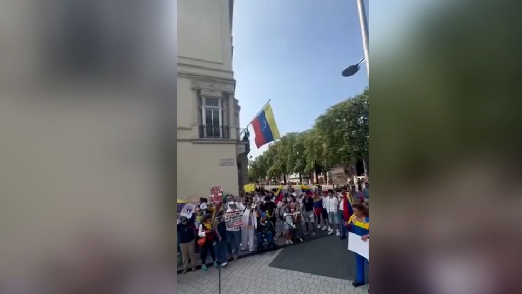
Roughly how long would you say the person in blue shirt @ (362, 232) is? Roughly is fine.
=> 6 feet
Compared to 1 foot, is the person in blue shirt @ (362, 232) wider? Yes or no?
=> yes
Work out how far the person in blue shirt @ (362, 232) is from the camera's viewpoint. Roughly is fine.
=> 16 feet
